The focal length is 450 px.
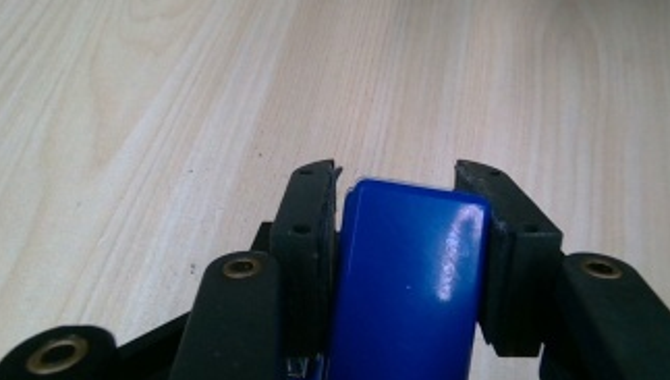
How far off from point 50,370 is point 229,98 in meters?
0.15

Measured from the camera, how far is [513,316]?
0.07 meters

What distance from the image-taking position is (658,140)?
0.595 feet

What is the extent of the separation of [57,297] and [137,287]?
0.086 feet

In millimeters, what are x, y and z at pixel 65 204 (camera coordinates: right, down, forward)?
(-98, 5, 171)

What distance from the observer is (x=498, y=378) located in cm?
14.1

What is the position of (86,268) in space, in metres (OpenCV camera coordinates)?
(-0.085, 0.027, 0.159)

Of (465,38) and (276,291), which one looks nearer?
(276,291)

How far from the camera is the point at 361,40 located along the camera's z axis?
0.673 feet

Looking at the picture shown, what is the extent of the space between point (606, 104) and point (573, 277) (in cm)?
16.2

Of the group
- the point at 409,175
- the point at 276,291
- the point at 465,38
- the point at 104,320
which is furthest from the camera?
the point at 465,38

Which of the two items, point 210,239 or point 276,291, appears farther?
point 210,239

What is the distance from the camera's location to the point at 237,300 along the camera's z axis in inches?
2.39

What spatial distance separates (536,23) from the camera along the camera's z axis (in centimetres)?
21.0

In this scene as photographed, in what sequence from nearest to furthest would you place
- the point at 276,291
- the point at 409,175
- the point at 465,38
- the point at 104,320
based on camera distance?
the point at 276,291, the point at 104,320, the point at 409,175, the point at 465,38

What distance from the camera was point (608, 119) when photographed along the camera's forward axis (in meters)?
0.19

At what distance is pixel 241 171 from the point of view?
17.5 centimetres

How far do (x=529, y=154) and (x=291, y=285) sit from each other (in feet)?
0.46

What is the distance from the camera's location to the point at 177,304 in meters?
0.15

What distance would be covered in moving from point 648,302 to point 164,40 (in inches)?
8.09

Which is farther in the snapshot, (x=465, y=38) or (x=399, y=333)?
(x=465, y=38)

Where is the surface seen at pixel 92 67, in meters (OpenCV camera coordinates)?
(-0.103, -0.052, 0.199)

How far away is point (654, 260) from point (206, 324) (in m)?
0.17
